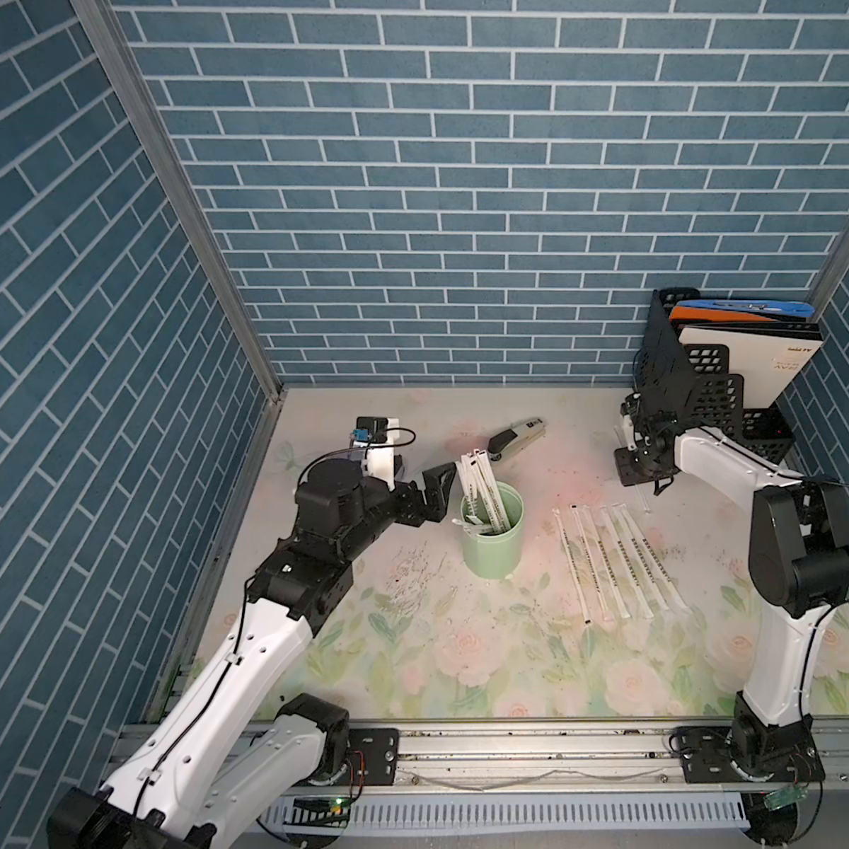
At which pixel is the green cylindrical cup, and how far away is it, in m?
(496, 555), 0.874 m
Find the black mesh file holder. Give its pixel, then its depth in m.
(671, 373), 0.971 m
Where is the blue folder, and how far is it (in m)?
(776, 310), 0.969 m
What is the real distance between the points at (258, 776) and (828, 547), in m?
0.635
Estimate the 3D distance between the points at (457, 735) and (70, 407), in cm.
70.6
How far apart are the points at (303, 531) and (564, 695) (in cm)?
50.5
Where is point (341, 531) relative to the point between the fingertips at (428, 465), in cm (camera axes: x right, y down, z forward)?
-6.6, 5.9, -19.2
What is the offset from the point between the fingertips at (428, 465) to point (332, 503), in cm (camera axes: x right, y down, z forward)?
-6.8, 2.6, -21.3
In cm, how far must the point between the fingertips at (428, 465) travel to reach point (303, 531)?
22.8
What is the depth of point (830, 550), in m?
0.547
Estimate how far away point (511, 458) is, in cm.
109.7
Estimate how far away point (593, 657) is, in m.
0.849
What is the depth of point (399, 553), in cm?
96.3
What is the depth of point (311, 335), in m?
1.159
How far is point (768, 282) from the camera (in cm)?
106.4
